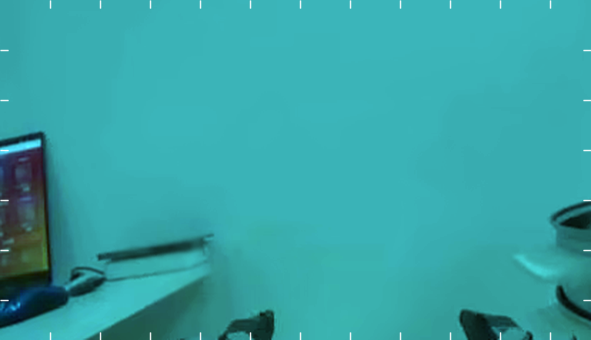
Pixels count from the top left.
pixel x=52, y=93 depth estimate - 788 millimeters
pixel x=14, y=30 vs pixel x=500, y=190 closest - Pixel x=500, y=190
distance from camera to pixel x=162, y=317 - 739 millimeters
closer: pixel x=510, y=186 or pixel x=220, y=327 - Pixel x=510, y=186
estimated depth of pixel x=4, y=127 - 806 millimeters
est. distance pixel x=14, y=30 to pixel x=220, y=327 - 569 millimeters
